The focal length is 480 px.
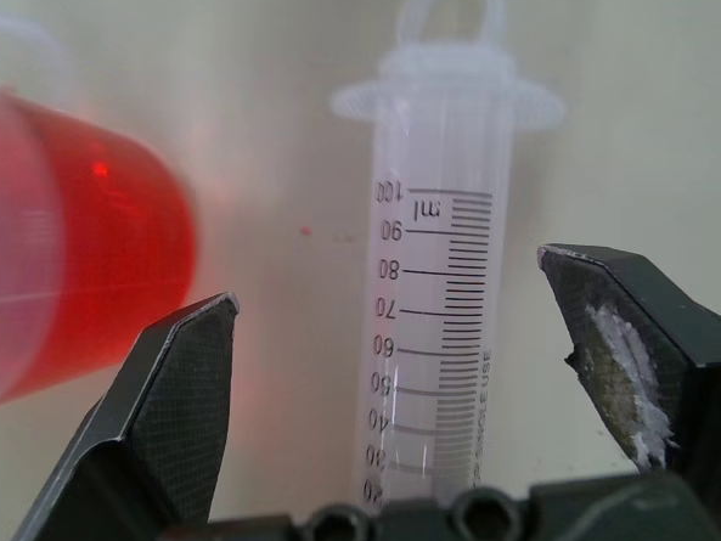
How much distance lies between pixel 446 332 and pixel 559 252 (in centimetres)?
2.8

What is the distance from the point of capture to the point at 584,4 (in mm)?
111

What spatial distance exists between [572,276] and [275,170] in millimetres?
78

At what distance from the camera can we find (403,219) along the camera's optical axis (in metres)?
0.098

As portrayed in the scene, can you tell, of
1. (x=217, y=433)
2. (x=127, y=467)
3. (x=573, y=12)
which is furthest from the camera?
(x=573, y=12)

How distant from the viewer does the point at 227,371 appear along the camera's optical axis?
0.311 ft

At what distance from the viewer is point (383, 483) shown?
10.1 cm

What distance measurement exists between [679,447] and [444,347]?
3.9 centimetres

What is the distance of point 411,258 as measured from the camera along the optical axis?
94 millimetres

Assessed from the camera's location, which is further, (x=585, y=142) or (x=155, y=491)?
(x=585, y=142)

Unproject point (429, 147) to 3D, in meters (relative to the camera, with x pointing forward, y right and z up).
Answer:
(0.099, 0.014, 0.025)

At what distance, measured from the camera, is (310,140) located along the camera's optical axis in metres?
0.126

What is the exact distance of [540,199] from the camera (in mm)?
113

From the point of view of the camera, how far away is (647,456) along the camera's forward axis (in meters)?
0.070

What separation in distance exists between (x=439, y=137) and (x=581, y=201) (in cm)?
3.9

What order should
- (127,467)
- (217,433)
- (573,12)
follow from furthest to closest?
(573,12)
(217,433)
(127,467)

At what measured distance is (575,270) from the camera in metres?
0.090

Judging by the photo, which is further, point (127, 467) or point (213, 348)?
point (213, 348)

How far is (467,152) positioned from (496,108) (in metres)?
0.012

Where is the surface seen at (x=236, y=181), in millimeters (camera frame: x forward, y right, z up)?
(130, -34, 24)

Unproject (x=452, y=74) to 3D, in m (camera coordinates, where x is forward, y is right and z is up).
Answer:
(0.100, 0.019, 0.041)

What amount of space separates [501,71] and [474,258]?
0.163ft
